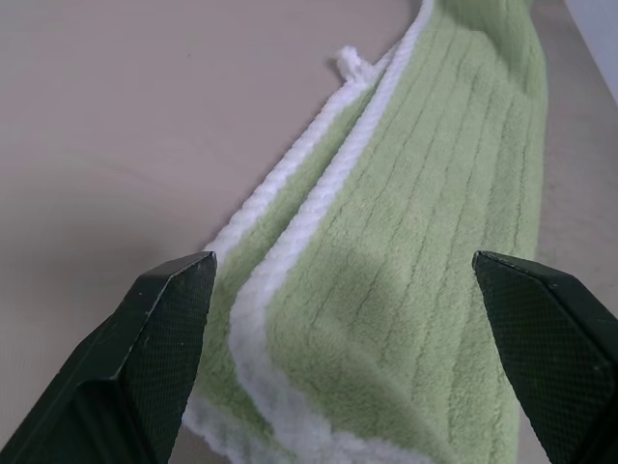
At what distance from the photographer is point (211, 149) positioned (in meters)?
0.183

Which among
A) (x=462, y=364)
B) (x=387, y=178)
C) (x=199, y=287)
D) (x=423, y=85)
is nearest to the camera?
(x=199, y=287)

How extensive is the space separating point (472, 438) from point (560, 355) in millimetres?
71

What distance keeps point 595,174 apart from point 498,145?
77 mm

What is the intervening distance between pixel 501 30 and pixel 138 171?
29.3 centimetres

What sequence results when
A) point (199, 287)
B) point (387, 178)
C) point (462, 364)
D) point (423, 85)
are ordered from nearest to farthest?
point (199, 287)
point (462, 364)
point (387, 178)
point (423, 85)

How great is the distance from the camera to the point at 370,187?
0.178m

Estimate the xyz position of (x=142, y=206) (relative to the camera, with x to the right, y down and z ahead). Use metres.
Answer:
(-0.068, -0.011, 0.155)

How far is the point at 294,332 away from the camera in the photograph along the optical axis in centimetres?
11.9

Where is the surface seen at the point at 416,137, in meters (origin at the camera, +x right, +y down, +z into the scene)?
(0.061, -0.054, 0.214)

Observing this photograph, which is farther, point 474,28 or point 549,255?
point 474,28

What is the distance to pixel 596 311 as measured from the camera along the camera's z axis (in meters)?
0.066

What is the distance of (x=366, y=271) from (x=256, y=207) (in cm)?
5.4

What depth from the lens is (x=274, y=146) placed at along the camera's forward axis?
0.191 m

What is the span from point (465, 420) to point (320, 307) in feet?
0.199

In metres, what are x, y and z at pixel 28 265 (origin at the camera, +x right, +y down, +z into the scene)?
(-0.098, 0.011, 0.131)

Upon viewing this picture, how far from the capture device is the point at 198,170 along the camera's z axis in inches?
6.84

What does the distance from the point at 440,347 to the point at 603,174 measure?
0.213 meters

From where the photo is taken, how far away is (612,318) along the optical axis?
0.212ft

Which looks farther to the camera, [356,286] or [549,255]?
[549,255]

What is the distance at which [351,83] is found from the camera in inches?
9.09

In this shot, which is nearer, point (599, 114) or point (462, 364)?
point (462, 364)

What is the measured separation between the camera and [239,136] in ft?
0.629
